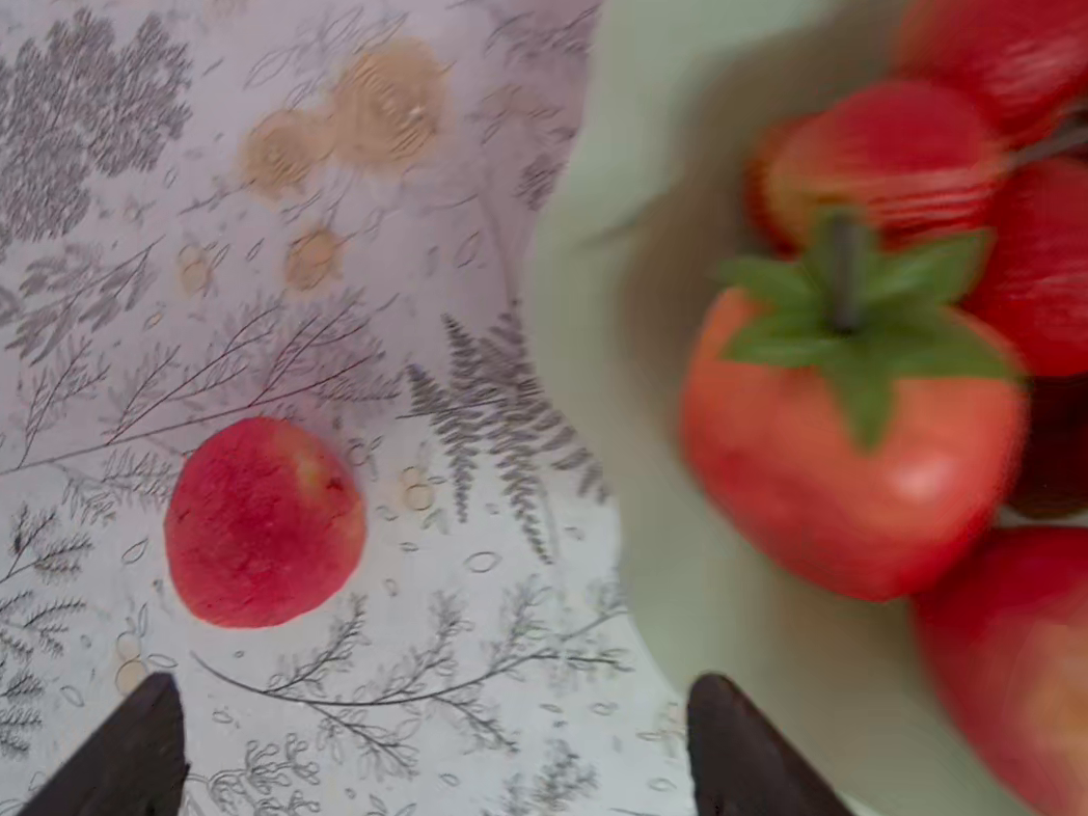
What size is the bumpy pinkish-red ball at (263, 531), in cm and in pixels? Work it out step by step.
Real span ≈ 5.1 cm
Endpoints: (215, 435), (304, 613)
Apparent span = √((304 - 215)² + (613 - 435)²) = 199 px
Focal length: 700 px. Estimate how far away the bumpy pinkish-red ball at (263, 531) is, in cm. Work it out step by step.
Distance = focal length × real span / apparent span = 700 × 5.1 / 199 = 17.9 cm
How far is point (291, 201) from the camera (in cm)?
24.7
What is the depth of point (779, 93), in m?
0.188
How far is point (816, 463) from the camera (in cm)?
12.3
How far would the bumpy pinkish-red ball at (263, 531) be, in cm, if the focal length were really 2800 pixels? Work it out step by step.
Distance = focal length × real span / apparent span = 2800 × 5.1 / 199 = 71.8 cm
